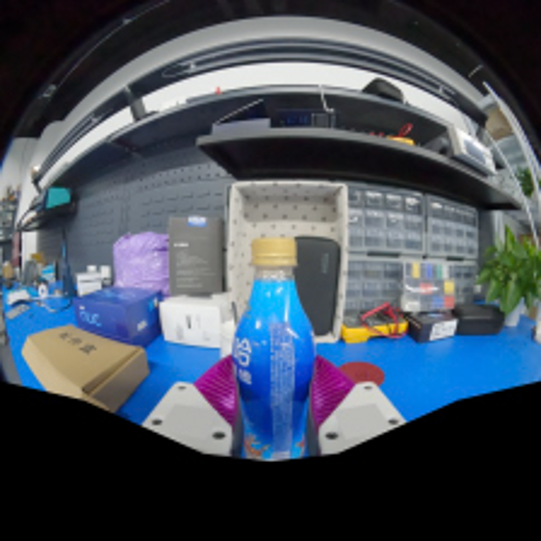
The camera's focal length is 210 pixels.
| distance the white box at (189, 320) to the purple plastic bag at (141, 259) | 23.9 centimeters |
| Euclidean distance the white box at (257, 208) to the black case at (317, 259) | 20.2 centimeters |
